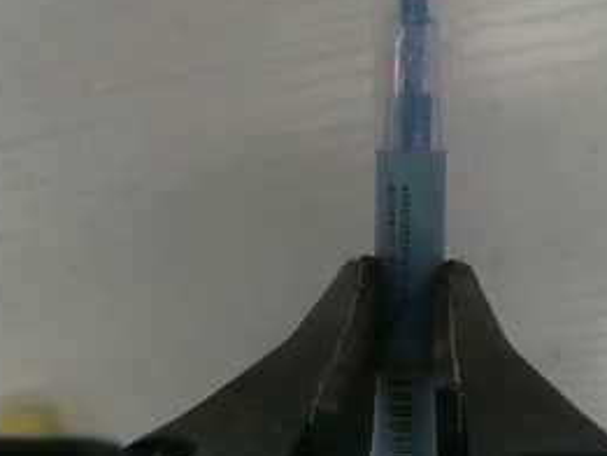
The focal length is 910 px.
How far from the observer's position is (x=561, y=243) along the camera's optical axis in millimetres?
187

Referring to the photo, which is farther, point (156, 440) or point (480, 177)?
point (480, 177)

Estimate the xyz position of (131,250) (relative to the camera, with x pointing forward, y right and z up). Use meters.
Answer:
(0.206, -0.036, -0.005)

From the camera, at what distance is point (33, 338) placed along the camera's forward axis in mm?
213

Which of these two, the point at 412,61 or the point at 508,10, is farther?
the point at 508,10

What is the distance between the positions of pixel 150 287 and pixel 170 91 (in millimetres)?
43

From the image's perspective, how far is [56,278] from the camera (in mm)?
210

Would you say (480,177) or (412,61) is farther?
(480,177)

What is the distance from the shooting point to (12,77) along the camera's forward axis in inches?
8.14

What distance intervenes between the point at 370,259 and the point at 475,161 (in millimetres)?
53

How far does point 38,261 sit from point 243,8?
0.071m

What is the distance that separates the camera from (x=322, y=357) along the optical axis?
0.103m

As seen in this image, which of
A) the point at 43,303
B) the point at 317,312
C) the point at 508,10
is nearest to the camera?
the point at 317,312

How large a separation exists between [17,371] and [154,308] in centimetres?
3.4

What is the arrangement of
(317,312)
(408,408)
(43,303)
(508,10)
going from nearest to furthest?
(317,312), (408,408), (508,10), (43,303)

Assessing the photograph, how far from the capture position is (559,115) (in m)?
0.184

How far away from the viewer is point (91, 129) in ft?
0.671

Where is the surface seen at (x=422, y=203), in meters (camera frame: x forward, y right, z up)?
(0.140, 0.018, 0.004)

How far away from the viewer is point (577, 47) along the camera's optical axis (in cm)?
18.2

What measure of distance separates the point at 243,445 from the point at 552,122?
126 mm

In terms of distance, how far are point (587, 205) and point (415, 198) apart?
62mm

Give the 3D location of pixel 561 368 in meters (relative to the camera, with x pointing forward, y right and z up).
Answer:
(0.190, 0.055, -0.030)

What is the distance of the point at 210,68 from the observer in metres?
0.198
